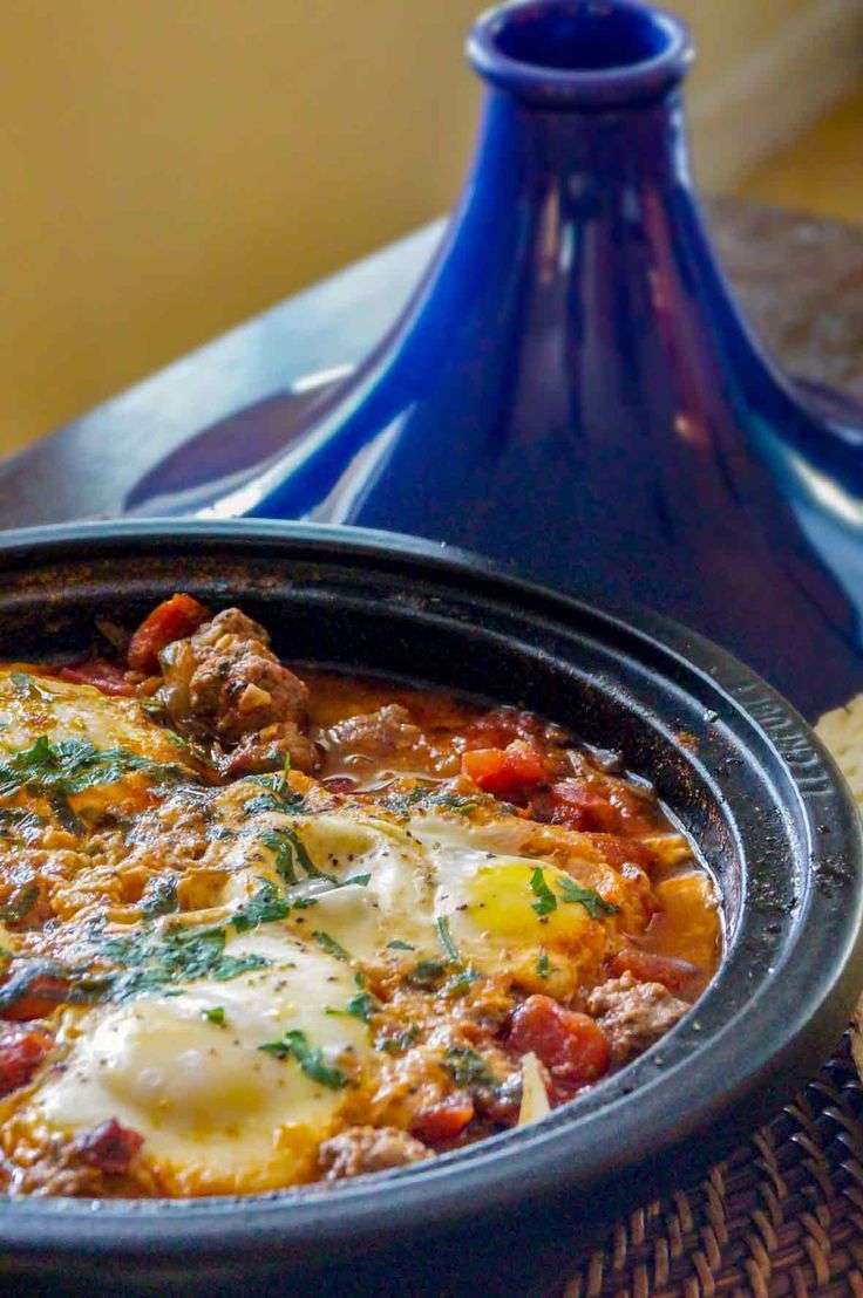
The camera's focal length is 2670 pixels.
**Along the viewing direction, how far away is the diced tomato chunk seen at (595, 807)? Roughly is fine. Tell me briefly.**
Roughly 0.62 m.

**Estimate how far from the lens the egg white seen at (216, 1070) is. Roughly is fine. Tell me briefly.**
0.52 m or so.

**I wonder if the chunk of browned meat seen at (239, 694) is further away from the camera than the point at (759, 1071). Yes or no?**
yes

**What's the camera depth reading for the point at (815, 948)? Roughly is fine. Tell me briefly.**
It's about 0.53 m away.

